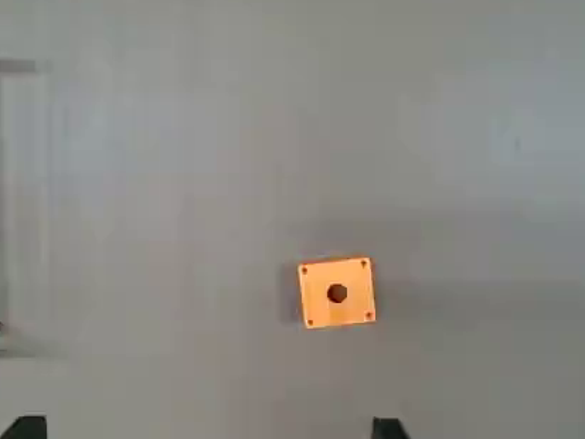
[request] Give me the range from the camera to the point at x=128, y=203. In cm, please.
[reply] 60.7 cm
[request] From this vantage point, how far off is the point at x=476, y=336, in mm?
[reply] 650 mm
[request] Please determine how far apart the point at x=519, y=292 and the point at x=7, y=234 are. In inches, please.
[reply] 23.2 in
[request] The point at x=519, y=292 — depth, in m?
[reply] 0.649 m
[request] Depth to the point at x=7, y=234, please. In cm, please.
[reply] 60.0 cm
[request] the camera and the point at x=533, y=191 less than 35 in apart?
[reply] yep
